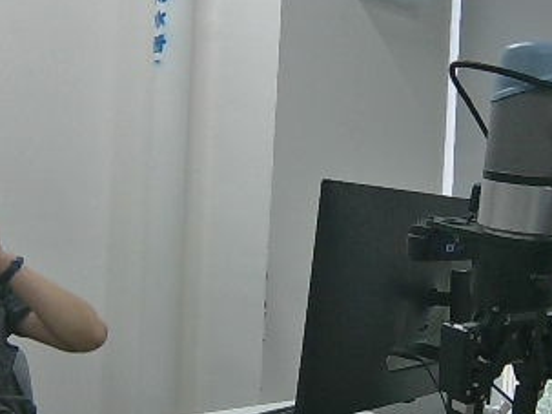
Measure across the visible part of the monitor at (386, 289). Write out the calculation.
True span ≈ 31.1 cm
Edges: (372, 406), (398, 191)
Span in the image = √((398 - 372)² + (406 - 191)²) = 217 px
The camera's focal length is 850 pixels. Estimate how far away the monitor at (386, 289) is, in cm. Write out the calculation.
Distance = focal length · true span / span in the image = 850 · 31.1 / 217 = 121.8 cm
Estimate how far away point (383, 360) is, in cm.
122.4
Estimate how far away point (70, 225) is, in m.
2.752
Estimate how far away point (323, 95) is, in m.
2.621
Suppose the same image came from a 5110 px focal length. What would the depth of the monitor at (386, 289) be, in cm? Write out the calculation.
Distance = focal length · true span / span in the image = 5110 · 31.1 / 217 = 732.4 cm
